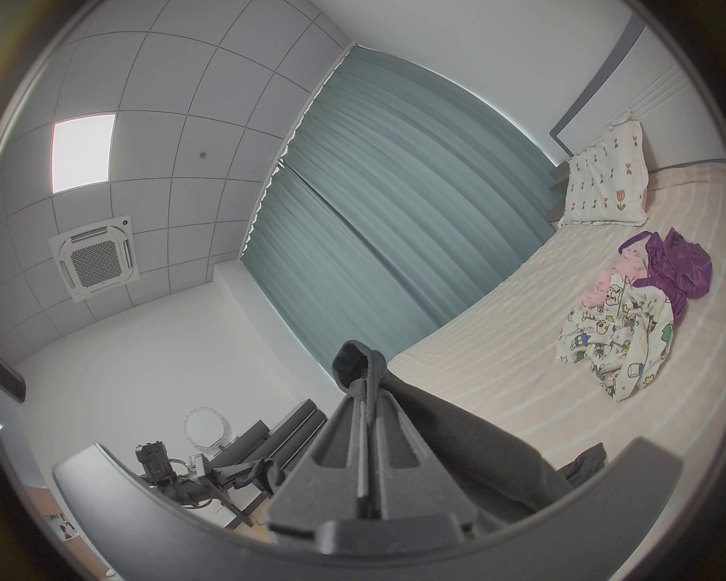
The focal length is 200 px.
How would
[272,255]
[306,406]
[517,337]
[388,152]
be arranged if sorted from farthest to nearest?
[272,255]
[306,406]
[388,152]
[517,337]

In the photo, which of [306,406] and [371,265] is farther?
[306,406]

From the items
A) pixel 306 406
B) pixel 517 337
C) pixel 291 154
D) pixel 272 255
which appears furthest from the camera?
pixel 272 255

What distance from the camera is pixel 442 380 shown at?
772 millimetres

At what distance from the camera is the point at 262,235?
2.519 meters

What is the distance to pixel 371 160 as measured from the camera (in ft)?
5.150

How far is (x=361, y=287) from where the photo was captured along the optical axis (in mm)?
2008

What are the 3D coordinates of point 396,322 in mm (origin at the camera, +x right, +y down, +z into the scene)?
(346, 317, 1928)

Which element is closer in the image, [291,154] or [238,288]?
[291,154]

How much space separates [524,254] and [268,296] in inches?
123.17

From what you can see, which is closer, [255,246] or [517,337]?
[517,337]

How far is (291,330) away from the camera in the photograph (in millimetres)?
2743

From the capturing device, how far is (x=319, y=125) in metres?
1.670

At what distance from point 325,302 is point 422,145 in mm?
1882

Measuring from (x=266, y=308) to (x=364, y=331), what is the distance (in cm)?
155.3

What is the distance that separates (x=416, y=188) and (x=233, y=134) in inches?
72.37

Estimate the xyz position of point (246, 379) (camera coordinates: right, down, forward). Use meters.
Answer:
(-1.530, 1.166, 2.224)

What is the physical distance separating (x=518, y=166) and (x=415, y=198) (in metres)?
0.871

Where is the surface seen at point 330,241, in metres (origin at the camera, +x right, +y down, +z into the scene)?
(-0.337, -0.515, 2.025)

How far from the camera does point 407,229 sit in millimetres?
1624

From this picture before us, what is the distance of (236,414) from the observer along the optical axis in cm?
187.3

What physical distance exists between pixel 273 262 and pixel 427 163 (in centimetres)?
219.3

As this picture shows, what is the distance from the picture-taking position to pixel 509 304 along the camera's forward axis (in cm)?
81.1
